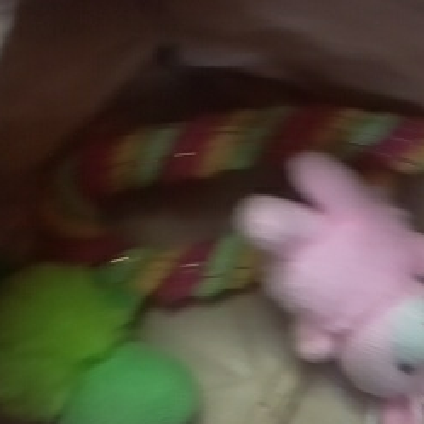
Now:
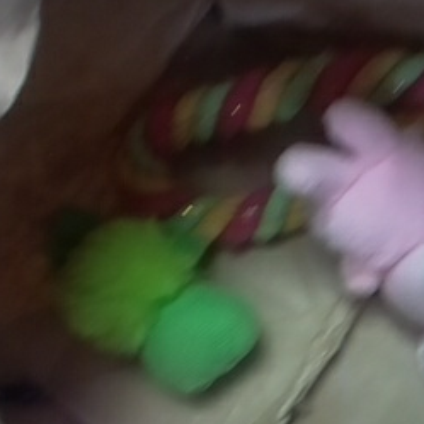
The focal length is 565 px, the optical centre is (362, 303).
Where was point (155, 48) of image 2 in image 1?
[101, 83]
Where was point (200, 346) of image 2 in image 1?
[130, 413]
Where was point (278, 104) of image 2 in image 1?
[232, 153]
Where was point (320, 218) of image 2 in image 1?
[279, 274]
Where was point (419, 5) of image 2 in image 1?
[387, 68]
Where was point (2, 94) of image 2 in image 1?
out of view
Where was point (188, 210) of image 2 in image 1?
[119, 260]
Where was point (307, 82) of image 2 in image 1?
[263, 135]
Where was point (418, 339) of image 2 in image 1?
[365, 411]
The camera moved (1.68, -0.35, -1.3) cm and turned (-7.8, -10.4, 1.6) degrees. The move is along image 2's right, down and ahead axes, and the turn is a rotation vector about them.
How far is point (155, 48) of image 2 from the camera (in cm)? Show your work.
Same point in image 1: (101, 83)
Lens distortion: too large to triangulate
Depth by eye: about 17.5 cm
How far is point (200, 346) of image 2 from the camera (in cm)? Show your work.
Same point in image 1: (130, 413)
Lens distortion: small
Without the rotation = (130, 413) rotated by (7.8, 10.4, -1.6) degrees = (247, 335)
Shift in x = 247 - 200 = 47 px
Pixels from centre = 247 - 362 = -115 px
Depth = (focal length * move right - pixels from centre * move ahead) / shift = (565 * 1.68 - (-115) * (-1.3)) / 47 = (949.2 - 149.5) / 47 = 799.7 / 47 = 17.0 cm
